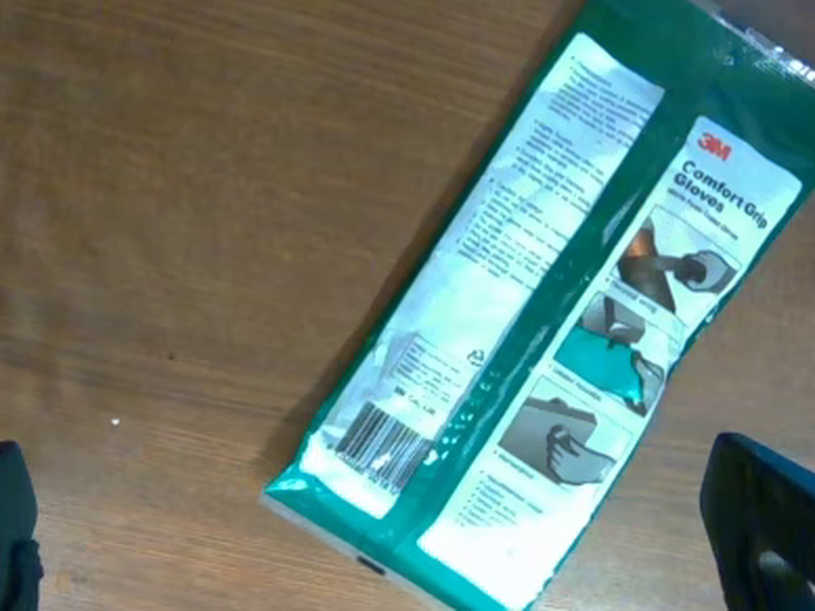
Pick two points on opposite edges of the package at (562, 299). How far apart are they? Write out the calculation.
Actual size ≈ 31.1 cm
Opposite edges: (380, 569), (745, 30)
Size in the image = √((745 - 380)² + (569 - 30)²) = 651 px
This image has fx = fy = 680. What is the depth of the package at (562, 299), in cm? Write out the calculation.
Distance = focal length · actual size / size in the image = 680 · 31.1 / 651 = 32.5 cm
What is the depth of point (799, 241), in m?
0.338
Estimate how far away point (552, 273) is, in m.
0.320
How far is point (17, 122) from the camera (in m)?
0.318
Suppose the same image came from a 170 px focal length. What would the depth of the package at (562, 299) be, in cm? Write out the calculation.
Distance = focal length · actual size / size in the image = 170 · 31.1 / 651 = 8.1 cm
